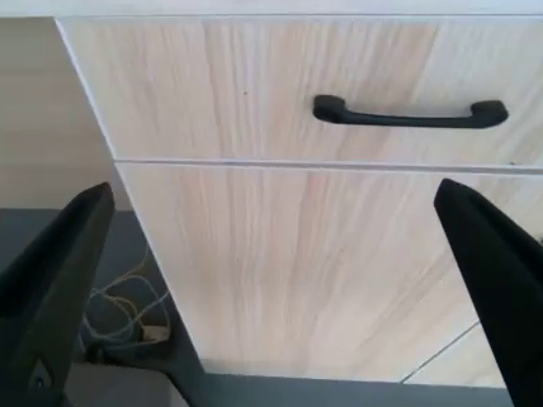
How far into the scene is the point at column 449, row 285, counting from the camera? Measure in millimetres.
574
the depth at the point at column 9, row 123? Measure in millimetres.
905
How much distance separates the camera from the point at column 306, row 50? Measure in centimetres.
26
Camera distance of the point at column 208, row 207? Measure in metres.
0.43
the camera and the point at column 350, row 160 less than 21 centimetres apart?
Nope
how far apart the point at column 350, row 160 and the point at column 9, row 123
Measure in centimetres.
87
